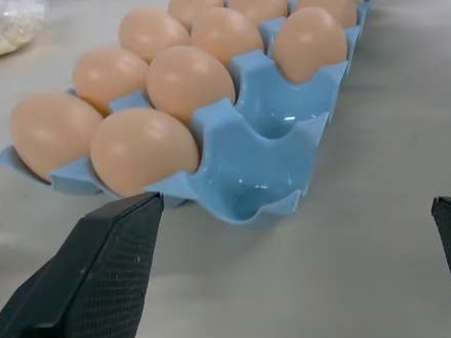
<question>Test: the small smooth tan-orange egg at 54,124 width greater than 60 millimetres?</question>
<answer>No.</answer>
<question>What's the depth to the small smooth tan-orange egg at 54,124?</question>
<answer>The distance between the lens and the small smooth tan-orange egg at 54,124 is 178 millimetres.</answer>
